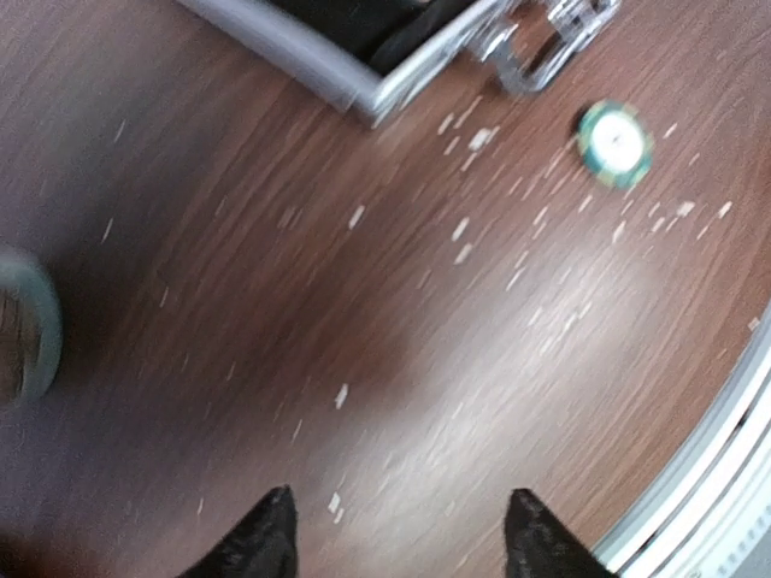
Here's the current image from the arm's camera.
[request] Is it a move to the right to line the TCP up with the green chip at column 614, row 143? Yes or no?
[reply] Yes
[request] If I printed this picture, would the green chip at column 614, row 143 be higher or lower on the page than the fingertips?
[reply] Higher
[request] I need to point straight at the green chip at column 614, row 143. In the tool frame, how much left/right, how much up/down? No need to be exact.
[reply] Right: 10cm, then up: 9cm
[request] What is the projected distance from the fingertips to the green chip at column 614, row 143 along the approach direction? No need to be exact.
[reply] ~11cm
